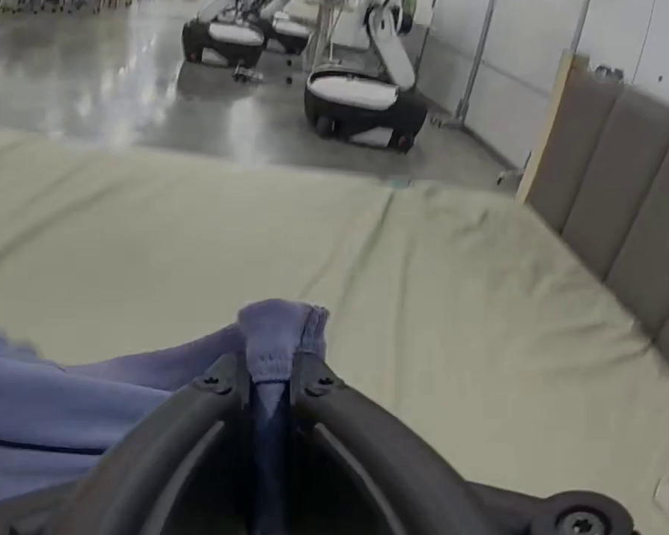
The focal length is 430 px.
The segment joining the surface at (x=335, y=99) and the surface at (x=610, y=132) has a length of 173.2 cm.
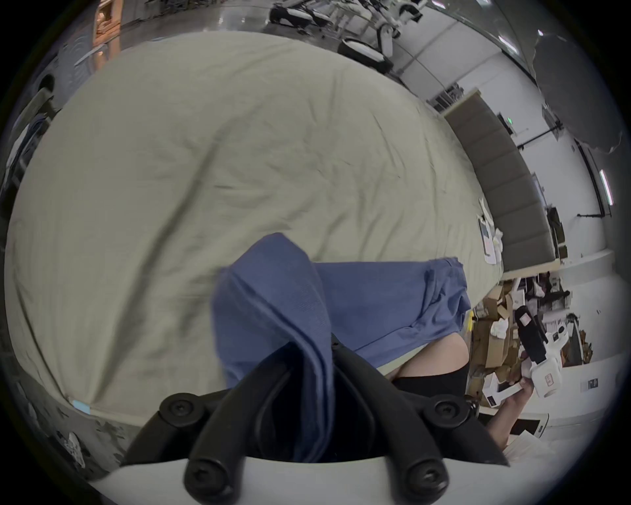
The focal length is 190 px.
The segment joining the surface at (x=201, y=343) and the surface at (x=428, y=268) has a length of 36.5 cm.
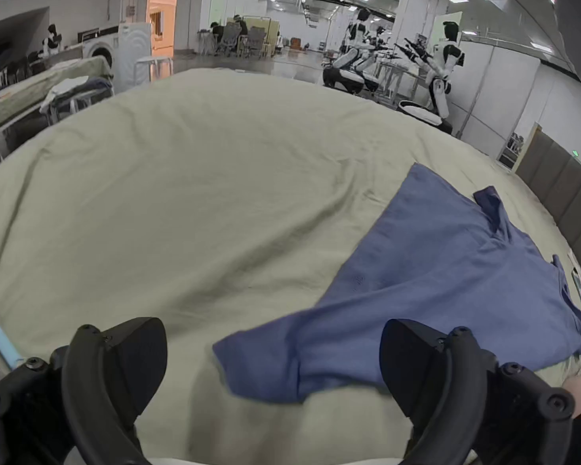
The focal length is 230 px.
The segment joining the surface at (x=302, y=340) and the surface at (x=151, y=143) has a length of 33.6 cm.
